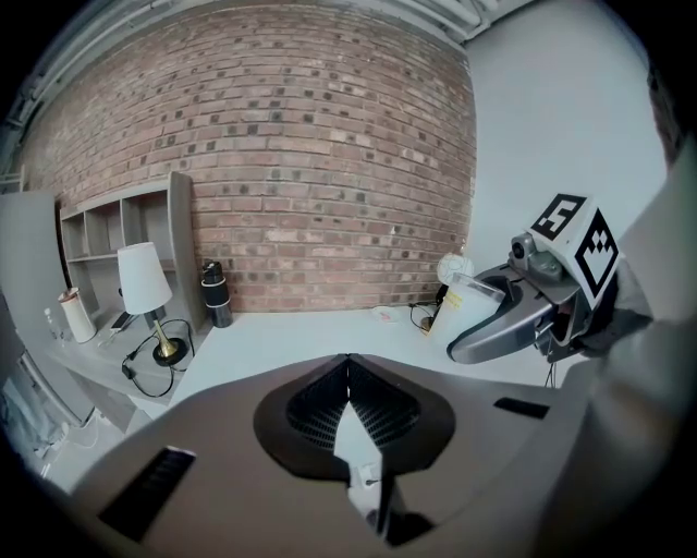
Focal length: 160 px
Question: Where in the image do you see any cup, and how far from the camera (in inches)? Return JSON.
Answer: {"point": [467, 296], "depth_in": 4.8}

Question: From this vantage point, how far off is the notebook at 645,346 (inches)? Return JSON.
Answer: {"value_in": null}

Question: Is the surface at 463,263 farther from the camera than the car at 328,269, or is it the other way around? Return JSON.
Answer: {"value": null}

